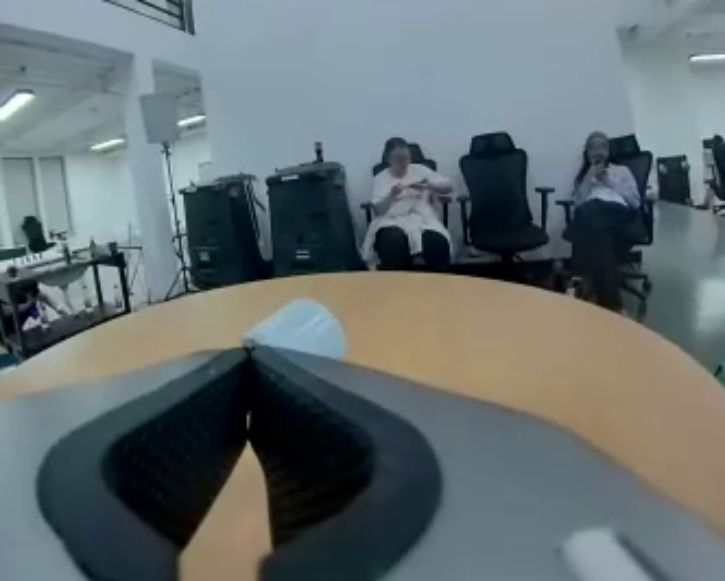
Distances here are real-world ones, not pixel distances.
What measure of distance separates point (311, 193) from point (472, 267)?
1.308 metres

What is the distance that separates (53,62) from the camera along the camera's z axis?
1618mm

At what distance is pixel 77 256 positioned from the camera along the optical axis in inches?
72.51

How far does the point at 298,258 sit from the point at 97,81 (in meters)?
3.159

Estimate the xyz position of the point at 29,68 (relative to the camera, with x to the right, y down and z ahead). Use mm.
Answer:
(-3030, -1901, 1524)

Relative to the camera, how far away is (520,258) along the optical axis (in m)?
2.409

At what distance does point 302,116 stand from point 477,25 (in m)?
1.620

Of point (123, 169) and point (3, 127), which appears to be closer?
point (3, 127)

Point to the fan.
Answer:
[302,328]

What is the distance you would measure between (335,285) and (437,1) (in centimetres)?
256.7

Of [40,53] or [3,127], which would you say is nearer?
[40,53]

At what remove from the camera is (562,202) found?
6.521ft

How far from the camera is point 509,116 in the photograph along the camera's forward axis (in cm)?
226.3

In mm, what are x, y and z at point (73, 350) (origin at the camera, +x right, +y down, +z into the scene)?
(-499, 147, 463)

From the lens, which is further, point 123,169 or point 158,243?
point 123,169

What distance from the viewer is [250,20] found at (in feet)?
7.349

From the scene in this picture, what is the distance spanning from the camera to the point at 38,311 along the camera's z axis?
1751 mm

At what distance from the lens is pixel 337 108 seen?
2456 mm
